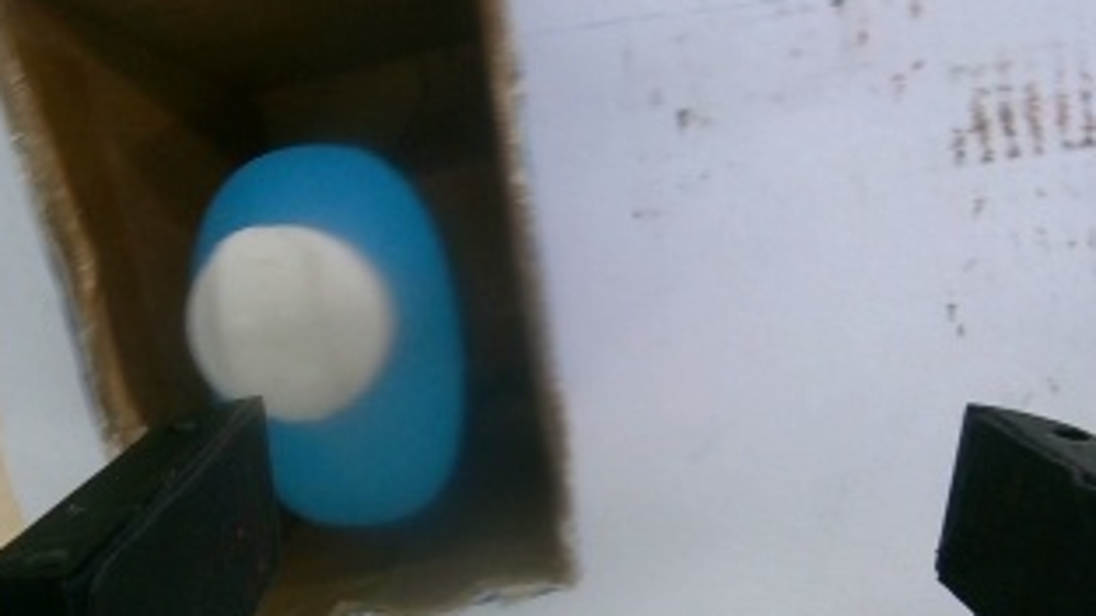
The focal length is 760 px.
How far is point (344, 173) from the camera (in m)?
0.152
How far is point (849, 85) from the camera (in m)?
0.315
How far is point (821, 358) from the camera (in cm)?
34.3
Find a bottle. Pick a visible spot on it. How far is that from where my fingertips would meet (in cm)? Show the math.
Where the fingertips would meet: pixel (599, 427), depth ≈ 11.2 cm
Bottle: pixel (390, 397), depth ≈ 14.6 cm
Forward = object depth - fingertip depth = 14.6 - 11.2 = 3.4 cm
Right of the fingertips ≈ -3.7 cm
Down from the fingertips ≈ -0.4 cm
Distance = √(forward² + right² + down²) = √(3.4² + (-3.7)² + (-0.4)²) = 5.0 cm
